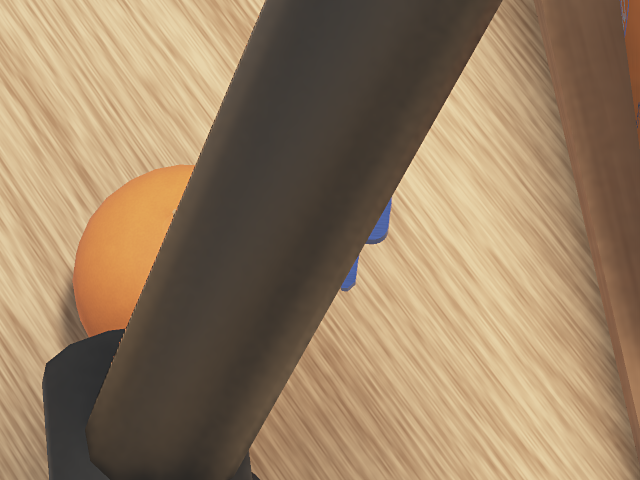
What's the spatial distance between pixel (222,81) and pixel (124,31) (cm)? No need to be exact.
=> ~4 centimeters.
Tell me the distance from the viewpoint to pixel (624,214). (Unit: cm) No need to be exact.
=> ~84 centimeters.
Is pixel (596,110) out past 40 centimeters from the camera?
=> Yep.
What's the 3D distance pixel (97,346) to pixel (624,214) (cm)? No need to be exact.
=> ~22 centimeters.
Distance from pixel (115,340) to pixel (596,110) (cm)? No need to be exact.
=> ~24 centimeters.
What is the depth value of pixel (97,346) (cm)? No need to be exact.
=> ~69 centimeters.
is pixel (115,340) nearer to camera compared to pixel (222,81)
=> Yep.
